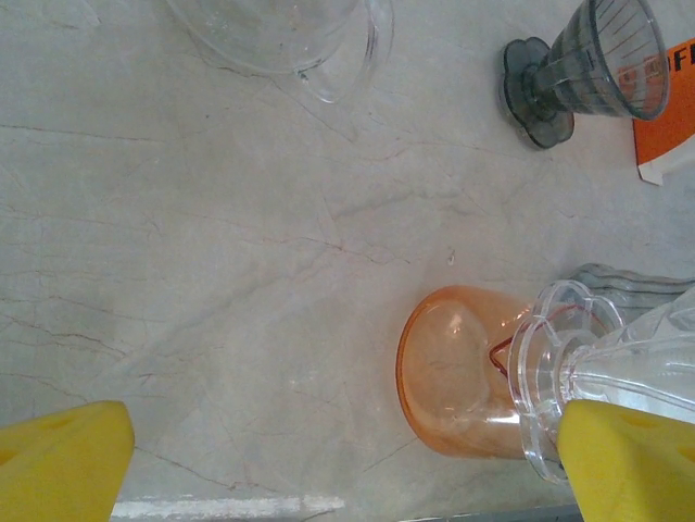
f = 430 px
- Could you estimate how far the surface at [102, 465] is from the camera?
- 8.3 centimeters
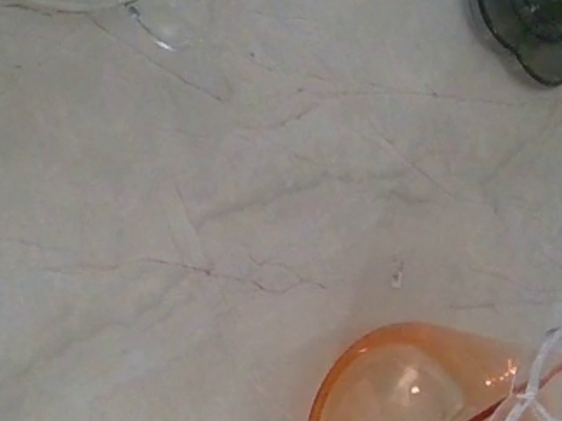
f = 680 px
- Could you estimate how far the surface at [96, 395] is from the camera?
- 21.6 centimeters
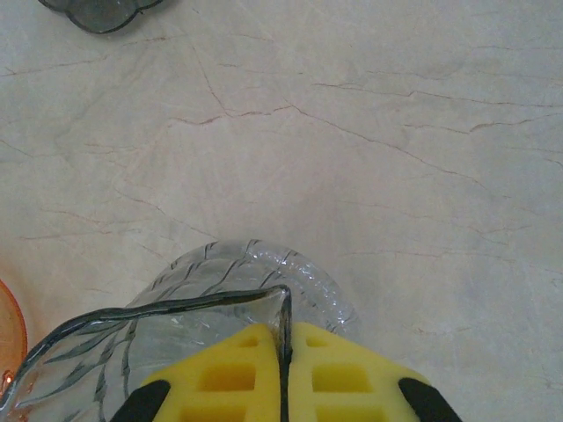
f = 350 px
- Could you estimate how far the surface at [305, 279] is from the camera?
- 18.2 centimeters
